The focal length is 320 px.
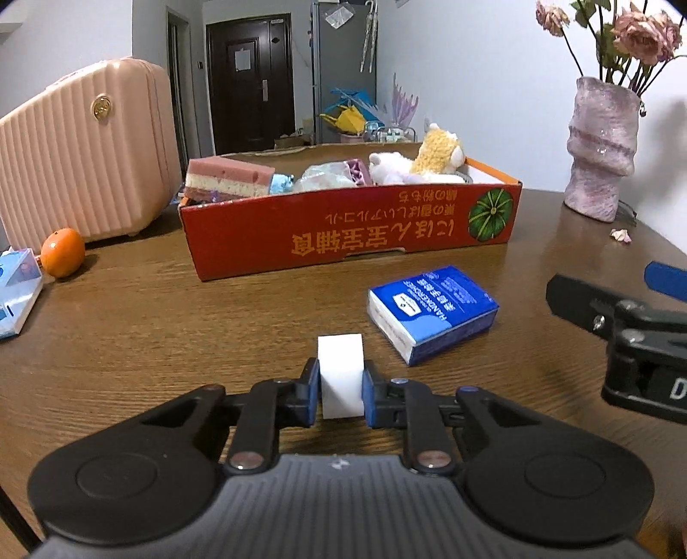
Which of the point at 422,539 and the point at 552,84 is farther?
the point at 552,84

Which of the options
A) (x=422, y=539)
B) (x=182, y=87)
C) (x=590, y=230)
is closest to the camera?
(x=422, y=539)

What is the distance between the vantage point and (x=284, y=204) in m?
0.24

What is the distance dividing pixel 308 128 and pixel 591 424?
14.750 feet

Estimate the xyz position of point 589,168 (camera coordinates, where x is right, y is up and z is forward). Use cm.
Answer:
(41.2, 19.8, 38.8)

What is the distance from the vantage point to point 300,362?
0.19 metres

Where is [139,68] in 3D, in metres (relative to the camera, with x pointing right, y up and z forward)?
(-0.240, 0.260, 0.258)

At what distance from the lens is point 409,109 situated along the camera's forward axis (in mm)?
1792

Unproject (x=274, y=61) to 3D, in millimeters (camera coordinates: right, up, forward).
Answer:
(-922, 3085, 3526)

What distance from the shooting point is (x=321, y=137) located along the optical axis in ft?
8.96

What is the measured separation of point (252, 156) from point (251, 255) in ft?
0.75

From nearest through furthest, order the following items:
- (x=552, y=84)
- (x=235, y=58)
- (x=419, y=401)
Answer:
(x=419, y=401) < (x=552, y=84) < (x=235, y=58)

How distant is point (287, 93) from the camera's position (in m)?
3.83

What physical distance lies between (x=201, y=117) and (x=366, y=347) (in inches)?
171.58

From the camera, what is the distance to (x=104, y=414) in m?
0.15

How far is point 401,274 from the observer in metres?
0.27

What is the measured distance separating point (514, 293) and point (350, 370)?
18.5 cm

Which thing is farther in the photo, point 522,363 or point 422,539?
point 522,363

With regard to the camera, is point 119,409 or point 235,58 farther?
point 235,58

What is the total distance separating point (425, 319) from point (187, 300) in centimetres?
18.9

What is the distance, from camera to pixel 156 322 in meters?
0.22

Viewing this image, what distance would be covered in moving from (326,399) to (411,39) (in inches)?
85.32

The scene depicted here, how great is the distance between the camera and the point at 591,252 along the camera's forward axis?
31.7 cm
